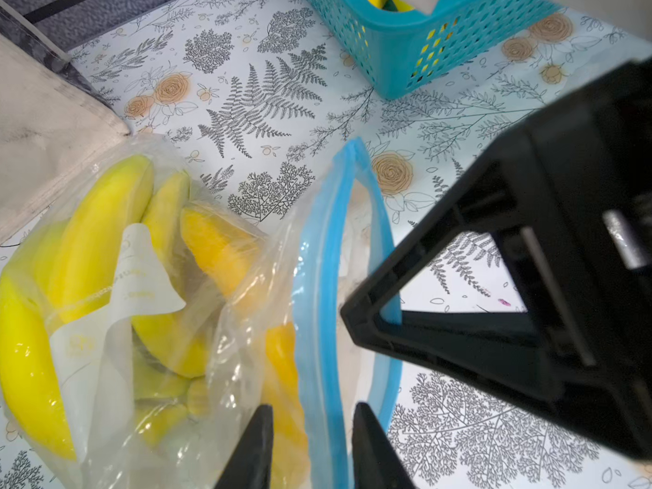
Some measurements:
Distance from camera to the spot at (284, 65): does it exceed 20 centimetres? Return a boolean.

True

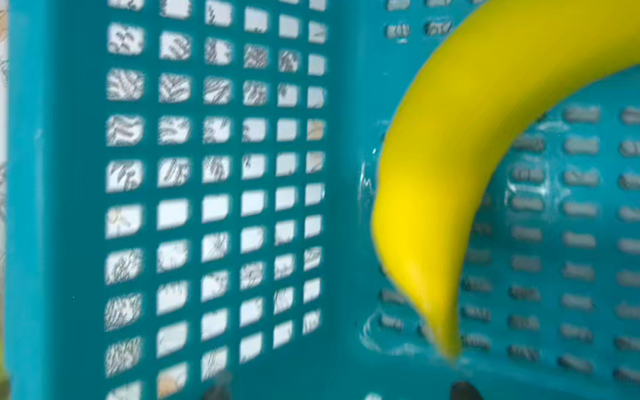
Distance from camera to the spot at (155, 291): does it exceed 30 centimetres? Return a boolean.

False

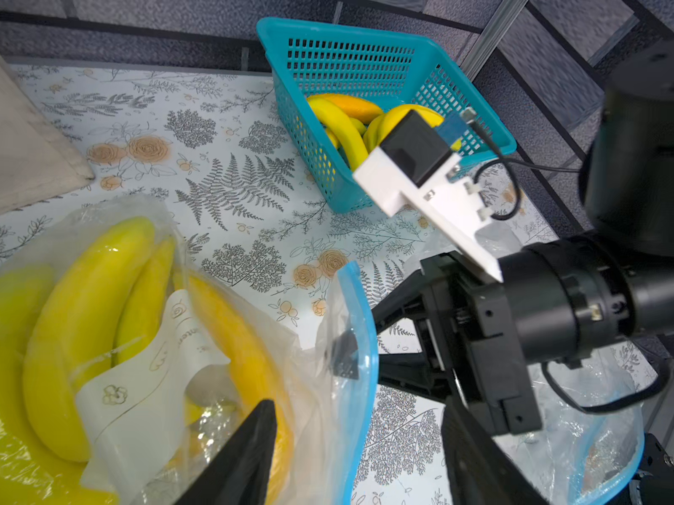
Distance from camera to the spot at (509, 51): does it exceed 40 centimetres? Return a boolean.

True

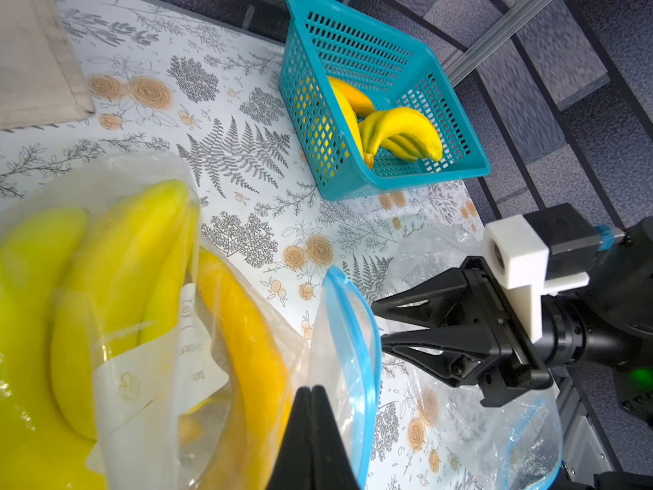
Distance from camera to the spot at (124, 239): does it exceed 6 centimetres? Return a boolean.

True

